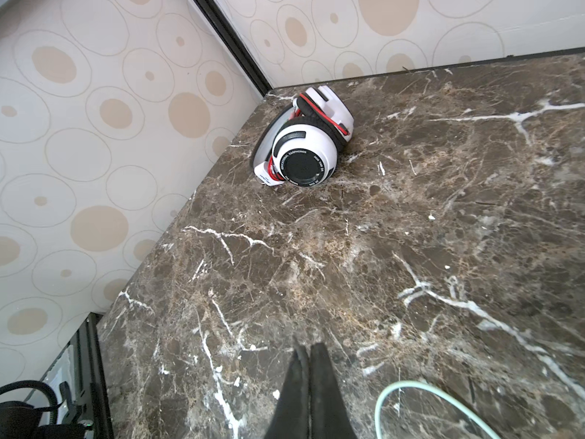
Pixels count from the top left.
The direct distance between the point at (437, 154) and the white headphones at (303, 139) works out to 175 mm.
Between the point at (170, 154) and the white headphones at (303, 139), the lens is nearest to the white headphones at (303, 139).
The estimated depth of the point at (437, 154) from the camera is 299 mm.
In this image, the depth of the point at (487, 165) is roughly 256 mm.
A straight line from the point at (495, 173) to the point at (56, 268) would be 821 mm long.
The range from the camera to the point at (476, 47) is 349 mm.
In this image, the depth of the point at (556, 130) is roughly 232 mm.
